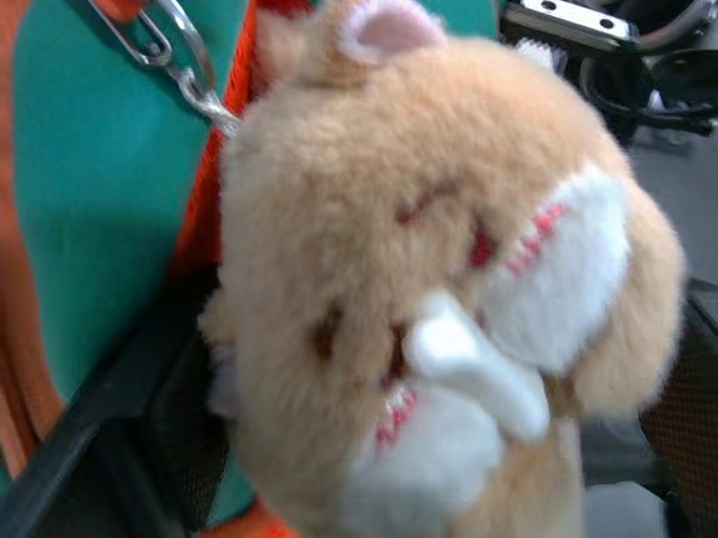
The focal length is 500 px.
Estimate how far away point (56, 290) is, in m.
0.071
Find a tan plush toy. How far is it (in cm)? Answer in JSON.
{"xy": [452, 272], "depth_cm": 6.0}
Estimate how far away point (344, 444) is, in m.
0.061
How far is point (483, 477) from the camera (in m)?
0.065
